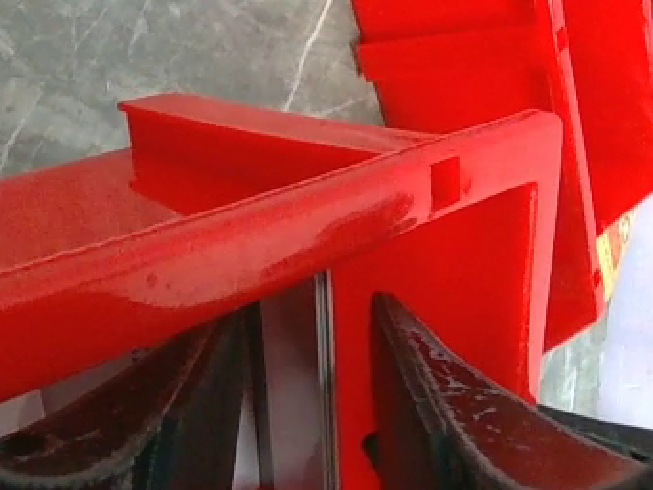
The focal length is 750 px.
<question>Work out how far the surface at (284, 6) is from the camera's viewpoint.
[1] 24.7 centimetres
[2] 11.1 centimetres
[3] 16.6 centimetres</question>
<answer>1</answer>
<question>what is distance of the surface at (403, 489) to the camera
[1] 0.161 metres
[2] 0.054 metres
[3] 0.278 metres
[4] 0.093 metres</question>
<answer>4</answer>
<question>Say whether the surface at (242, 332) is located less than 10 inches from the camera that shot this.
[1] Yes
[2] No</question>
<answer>1</answer>
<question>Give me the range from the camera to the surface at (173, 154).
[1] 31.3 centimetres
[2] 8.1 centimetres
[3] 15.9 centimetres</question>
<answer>3</answer>
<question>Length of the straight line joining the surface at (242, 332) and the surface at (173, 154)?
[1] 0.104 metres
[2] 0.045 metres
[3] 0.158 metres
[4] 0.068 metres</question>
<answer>2</answer>
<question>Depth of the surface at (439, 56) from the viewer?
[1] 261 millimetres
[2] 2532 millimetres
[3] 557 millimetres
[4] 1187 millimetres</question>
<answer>1</answer>
